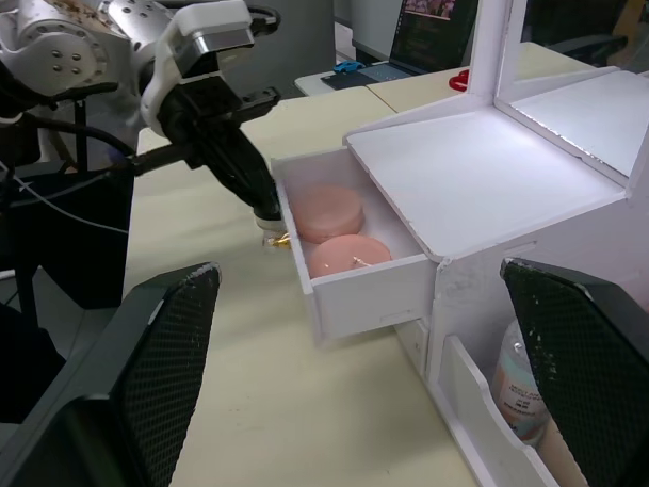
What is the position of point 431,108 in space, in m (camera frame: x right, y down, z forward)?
(0.086, -0.110, 0.340)

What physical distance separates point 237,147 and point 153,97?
6.3 centimetres

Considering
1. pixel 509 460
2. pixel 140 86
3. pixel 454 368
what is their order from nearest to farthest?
pixel 509 460 < pixel 454 368 < pixel 140 86

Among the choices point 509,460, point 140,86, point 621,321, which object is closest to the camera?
point 621,321

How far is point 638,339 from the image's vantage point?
0.063 meters

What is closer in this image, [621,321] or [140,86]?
[621,321]

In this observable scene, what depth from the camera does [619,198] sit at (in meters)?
0.223

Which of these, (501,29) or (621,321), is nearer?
(621,321)

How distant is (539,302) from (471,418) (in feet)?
0.567

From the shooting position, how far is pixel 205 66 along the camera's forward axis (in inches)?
10.04

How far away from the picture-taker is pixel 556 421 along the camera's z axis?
81 mm

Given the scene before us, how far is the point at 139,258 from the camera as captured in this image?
1.404 ft

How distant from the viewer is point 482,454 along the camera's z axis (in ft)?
0.752

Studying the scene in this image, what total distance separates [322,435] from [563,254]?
0.183m

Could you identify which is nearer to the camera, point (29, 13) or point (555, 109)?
point (29, 13)

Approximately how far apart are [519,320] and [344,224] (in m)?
0.201

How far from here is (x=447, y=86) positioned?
2.426ft

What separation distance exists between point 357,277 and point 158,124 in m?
0.184

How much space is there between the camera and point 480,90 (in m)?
0.338

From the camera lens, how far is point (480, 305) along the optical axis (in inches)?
9.38

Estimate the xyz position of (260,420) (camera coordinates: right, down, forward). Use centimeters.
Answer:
(-4.3, 11.9, 28.0)

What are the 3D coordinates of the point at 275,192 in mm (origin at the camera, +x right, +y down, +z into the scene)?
(-35, -36, 296)

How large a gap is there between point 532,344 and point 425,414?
8.14 inches
